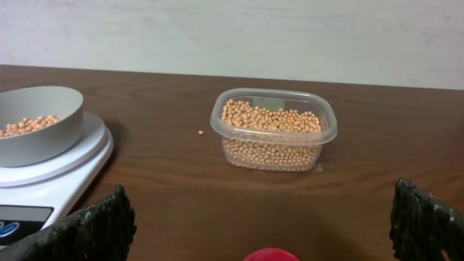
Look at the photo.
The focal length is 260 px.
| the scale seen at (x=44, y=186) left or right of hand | left |
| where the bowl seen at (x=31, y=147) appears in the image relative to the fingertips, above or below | above |
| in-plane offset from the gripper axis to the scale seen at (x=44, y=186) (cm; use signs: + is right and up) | [-23.0, -11.0] |
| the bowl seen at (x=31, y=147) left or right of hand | left |
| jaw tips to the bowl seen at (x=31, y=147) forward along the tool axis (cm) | 15.3 |
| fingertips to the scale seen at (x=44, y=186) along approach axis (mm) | 151 |
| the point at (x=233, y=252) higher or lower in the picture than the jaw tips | lower |
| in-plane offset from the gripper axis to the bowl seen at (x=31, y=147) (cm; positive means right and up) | [-22.8, -6.4] |
